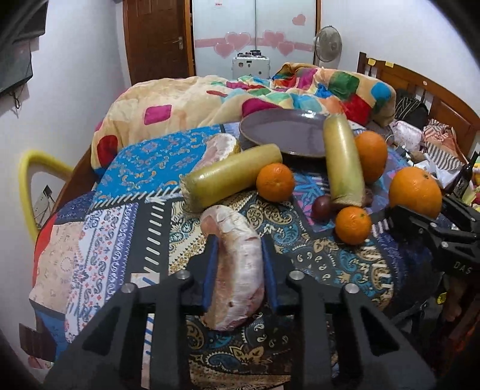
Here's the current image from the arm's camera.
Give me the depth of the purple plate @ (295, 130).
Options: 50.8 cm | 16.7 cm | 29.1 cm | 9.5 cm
29.1 cm

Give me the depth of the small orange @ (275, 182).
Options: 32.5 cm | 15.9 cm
15.9 cm

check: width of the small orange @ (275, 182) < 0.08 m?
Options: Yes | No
Yes

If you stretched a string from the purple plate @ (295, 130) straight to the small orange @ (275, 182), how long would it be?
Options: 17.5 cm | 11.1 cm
17.5 cm

